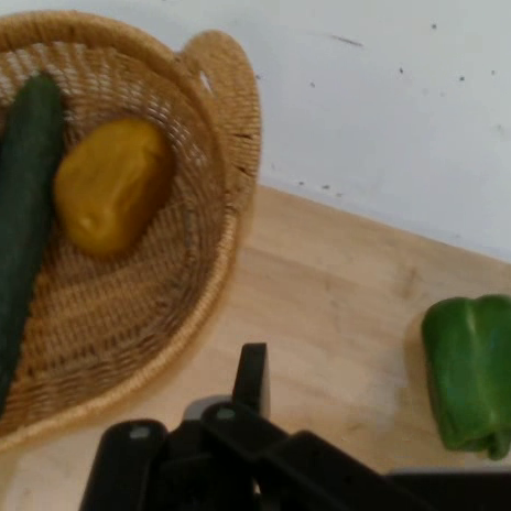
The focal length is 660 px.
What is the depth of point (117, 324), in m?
0.431
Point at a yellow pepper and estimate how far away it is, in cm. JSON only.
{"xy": [112, 183], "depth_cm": 40.5}
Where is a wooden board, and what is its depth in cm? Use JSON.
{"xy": [322, 314], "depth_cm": 42.7}
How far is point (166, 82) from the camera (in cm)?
42.4
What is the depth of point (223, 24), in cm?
52.3
